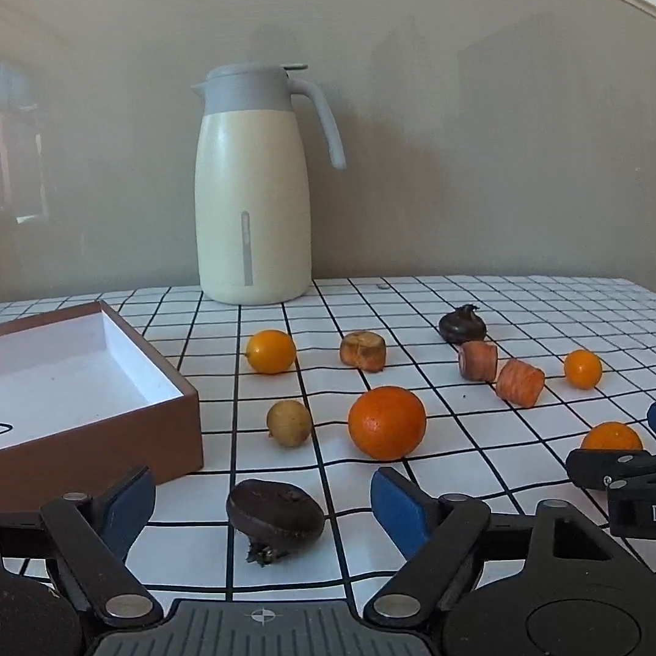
Question: Is the dark purple fruit @ column 279, row 517 narrow enough to fit in a gripper that opens to 70 mm?
Answer: yes

Question: Going by the image alone, is the brown box @ column 24, row 412 on the right or the left of the cream thermos jug?
Answer: left

Question: To reach the dark purple fruit @ column 279, row 517, which is stationary, would the cream thermos jug move closer to the camera or farther from the camera?
Answer: closer

Question: Keeping the brown box @ column 24, row 412 where it is, which way must the dark purple fruit @ column 279, row 517 be moved to reach it, right or left?
Answer: left

Question: Up or down in the image: which way must the dark purple fruit @ column 279, row 517 move to reach the brown box @ column 24, row 412?
Answer: up

Question: Considering only the image's vertical axis, to reach the dark purple fruit @ column 279, row 517, which way does the cream thermos jug need to move?
Answer: down

Question: Seen from the camera, does the cream thermos jug appear farther or closer than the brown box @ column 24, row 412?
Answer: farther

